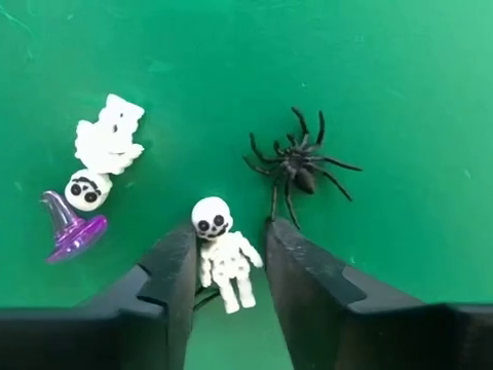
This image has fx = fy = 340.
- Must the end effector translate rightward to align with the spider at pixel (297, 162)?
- yep
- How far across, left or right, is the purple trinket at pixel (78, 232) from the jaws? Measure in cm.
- For the purple trinket at pixel (78, 232): 4.8 cm left.
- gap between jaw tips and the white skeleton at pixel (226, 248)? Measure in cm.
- The gap is 1.5 cm.
